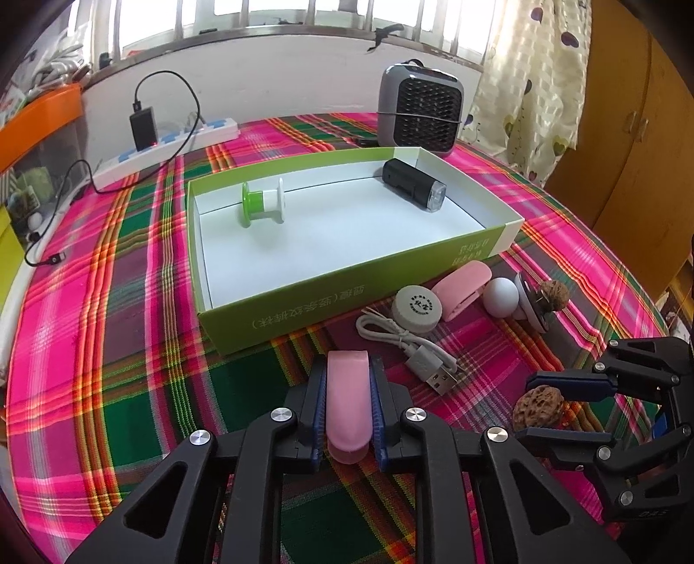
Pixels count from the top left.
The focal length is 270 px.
The bench located at [129, 347] sits 0.118 meters from the camera.
Ranking pixel [420, 228] and pixel [501, 411] by depth, the farther comes out as pixel [420, 228].
The additional distance from the camera to pixel [545, 276], beyond pixel [413, 453], is 0.128 meters.
distance from the bench located at [129, 347] to pixel [402, 264] is roughly 0.166 meters
Pixel [362, 318] lies at a distance from pixel [501, 411] of about 0.093 meters.
